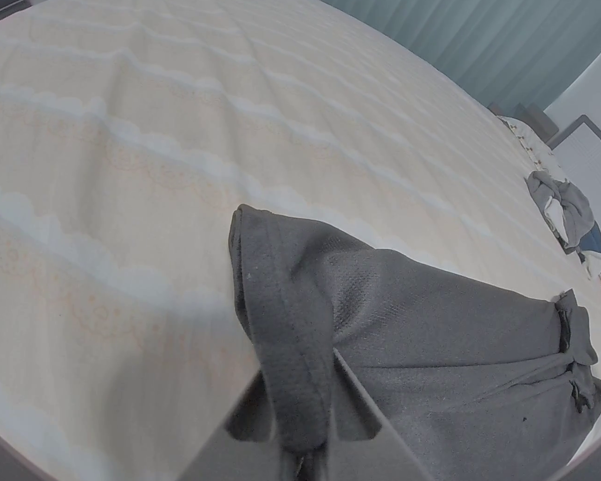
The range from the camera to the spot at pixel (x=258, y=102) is 179 mm.
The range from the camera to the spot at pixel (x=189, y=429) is 71 mm.
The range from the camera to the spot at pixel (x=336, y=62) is 307 mm.
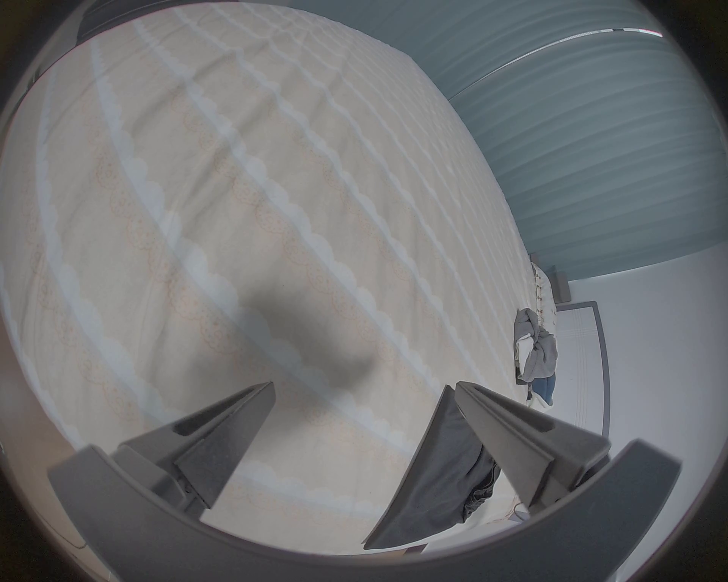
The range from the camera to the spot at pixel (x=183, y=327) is 85 mm.
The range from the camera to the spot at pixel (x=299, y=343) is 128 mm.
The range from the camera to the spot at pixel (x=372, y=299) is 175 mm.
